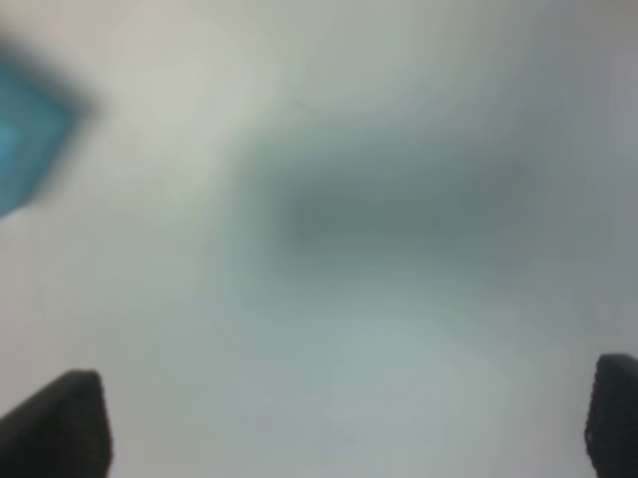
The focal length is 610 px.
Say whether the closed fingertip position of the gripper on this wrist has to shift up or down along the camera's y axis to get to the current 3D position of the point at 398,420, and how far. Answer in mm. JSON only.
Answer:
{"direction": "down", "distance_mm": 35}

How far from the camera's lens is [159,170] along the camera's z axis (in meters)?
0.189

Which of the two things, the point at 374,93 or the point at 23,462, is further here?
the point at 374,93

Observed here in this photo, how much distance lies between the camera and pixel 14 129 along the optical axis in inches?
7.25

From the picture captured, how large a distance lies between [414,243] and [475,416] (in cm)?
6.9

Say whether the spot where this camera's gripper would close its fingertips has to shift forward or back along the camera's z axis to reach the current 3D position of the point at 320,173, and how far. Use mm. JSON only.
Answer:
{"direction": "forward", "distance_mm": 69}

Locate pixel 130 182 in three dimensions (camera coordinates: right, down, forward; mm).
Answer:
(-60, -18, 190)

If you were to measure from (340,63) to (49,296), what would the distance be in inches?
4.77

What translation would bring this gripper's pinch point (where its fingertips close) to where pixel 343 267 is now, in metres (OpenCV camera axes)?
(0.005, -0.021, 0.079)

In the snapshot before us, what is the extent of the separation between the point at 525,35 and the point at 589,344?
0.343ft

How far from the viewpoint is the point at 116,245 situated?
19.7 cm

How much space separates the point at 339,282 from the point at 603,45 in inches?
4.16

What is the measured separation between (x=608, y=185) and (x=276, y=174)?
0.338ft

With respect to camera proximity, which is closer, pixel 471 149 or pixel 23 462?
pixel 23 462

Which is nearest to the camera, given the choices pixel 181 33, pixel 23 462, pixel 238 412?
pixel 23 462

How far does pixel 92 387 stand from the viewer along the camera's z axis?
112 millimetres

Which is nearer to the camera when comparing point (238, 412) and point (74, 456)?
point (74, 456)

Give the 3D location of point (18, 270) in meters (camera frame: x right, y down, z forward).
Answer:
(-0.099, 0.010, 0.200)

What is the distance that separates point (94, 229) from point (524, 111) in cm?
13.8

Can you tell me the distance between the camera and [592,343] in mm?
208

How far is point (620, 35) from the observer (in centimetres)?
17.6

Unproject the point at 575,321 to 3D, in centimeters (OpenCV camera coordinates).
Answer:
(8.5, 2.7, 20.5)

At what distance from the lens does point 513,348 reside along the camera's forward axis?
8.20 inches

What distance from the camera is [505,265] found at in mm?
199

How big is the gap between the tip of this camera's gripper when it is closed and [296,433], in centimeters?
10.7

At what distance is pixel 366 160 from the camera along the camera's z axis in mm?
188

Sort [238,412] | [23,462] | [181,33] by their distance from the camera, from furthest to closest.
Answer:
[238,412]
[181,33]
[23,462]
